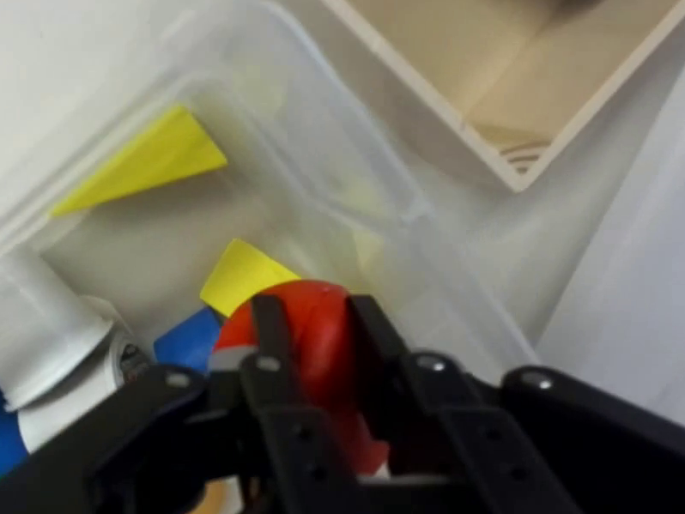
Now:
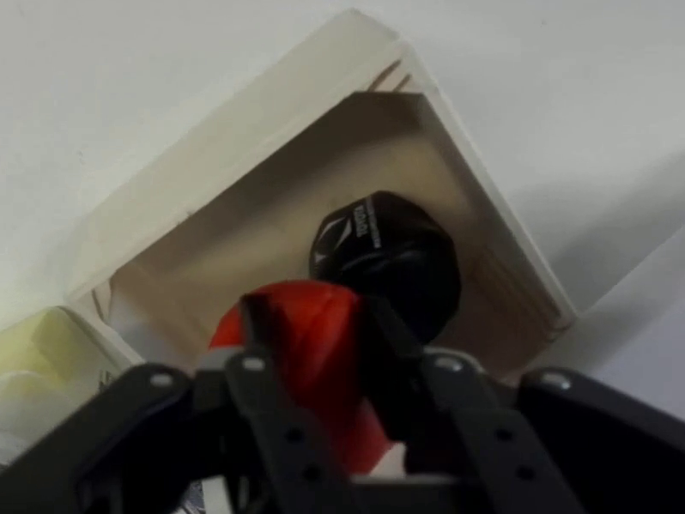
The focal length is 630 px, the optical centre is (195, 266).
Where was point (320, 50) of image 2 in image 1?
out of view
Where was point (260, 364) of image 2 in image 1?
on the gripper
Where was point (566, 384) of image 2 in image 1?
on the gripper
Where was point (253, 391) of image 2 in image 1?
on the gripper
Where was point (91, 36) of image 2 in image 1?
out of view
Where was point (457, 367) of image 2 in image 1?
on the gripper
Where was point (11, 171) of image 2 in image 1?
out of view
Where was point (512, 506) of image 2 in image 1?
on the gripper
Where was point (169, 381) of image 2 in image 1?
on the gripper
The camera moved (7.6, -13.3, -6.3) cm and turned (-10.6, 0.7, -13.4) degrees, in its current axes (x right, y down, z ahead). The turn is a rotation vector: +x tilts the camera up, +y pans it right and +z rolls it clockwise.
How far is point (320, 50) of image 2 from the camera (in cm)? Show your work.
Match in image 1: out of view, so can't triangulate
Depth ≈ 21.3 cm
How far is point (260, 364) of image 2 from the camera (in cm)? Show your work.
Match in image 1: it moves with the camera, so can't triangulate
Depth ≈ 12.7 cm
